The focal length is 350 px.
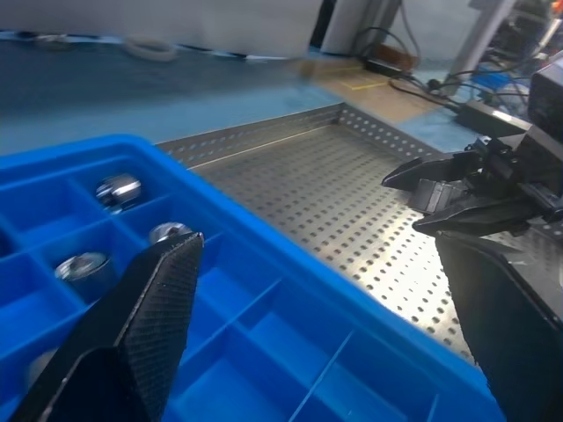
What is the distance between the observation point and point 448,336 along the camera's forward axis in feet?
0.92

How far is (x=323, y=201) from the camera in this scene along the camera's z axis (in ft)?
1.27

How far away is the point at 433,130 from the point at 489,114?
0.725ft

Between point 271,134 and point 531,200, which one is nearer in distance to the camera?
point 531,200

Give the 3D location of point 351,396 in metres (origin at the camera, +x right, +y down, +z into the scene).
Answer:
(0.043, 0.110, 0.204)

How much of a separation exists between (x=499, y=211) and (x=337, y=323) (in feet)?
0.43

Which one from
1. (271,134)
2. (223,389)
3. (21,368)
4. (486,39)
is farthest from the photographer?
(486,39)

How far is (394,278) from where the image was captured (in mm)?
318

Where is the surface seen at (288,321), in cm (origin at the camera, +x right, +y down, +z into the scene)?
(0.5, 7.3, 23.0)

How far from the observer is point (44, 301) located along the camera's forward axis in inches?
7.86

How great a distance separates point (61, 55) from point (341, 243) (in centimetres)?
52.0

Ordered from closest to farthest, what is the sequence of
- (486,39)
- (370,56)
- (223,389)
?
1. (223,389)
2. (486,39)
3. (370,56)

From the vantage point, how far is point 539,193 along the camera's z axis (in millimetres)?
220

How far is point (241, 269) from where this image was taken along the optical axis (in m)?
0.24

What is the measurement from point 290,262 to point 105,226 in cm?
12.1

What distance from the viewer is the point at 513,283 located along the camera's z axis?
0.228 ft

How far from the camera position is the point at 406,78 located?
1031 millimetres

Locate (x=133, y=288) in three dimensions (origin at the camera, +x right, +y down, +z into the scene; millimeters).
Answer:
(-29, 15, 69)

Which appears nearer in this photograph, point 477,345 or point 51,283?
point 477,345

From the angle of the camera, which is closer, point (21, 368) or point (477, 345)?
point (477, 345)

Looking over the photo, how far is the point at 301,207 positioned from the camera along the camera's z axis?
1.204ft

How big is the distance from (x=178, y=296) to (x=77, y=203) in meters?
0.20

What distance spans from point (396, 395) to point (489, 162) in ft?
0.57
